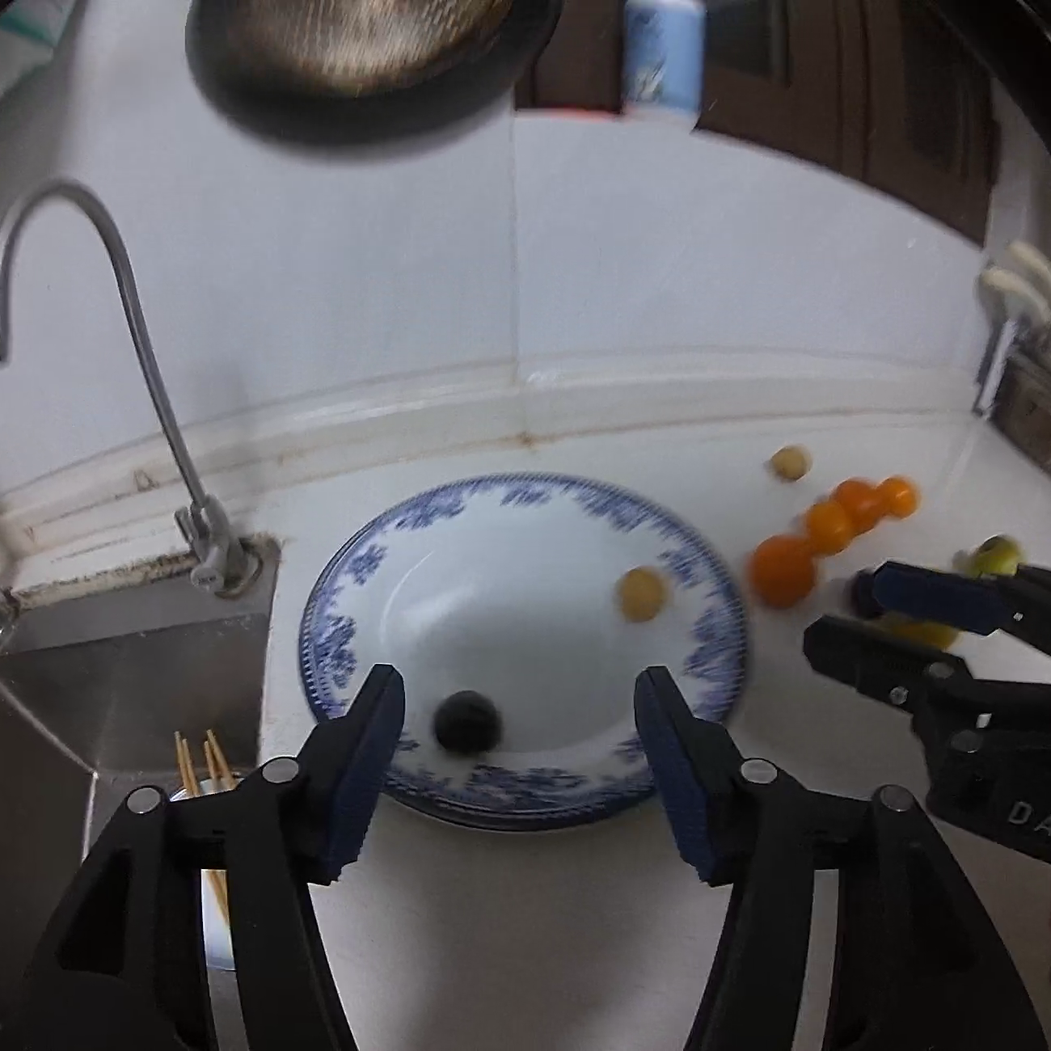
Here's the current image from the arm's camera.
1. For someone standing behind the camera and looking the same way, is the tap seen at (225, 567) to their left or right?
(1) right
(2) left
2
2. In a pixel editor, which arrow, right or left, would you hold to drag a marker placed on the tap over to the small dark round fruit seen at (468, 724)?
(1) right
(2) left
1
